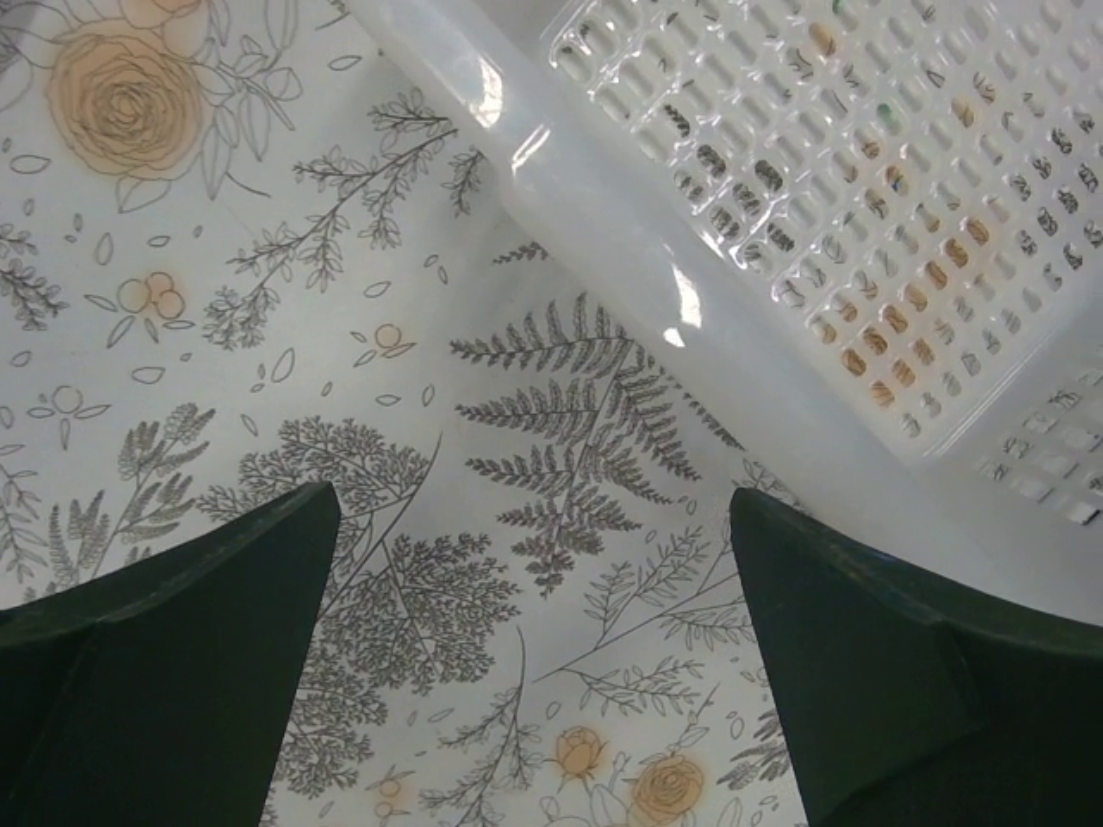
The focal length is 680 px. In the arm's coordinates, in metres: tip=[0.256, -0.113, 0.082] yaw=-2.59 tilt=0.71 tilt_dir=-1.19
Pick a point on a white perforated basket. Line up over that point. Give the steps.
White perforated basket: at (833, 198)
Where the gripper would land: (504, 439)
Gap right in the image ≈ 0.105 m
Gap up in the image ≈ 0.075 m
Image right, in the arm's axes = (cos(yaw), sin(yaw)) = (cos(-2.59), sin(-2.59)) = (-0.852, -0.524)
Image up, in the arm's axes = (-sin(yaw), cos(yaw)) = (0.524, -0.852)
Move = gap right × image right + gap up × image up = 0.105 × (-0.852, -0.524) + 0.075 × (0.524, -0.852) = (-0.050, -0.119) m
Target = tip + move = (0.256, -0.113) + (-0.050, -0.119) = (0.206, -0.232) m
Length of the move = √((-0.050)² + (-0.119)²) = 0.129 m
Lined up to begin with (within 0.02 m)? 0.129 ≥ 0.02, so no
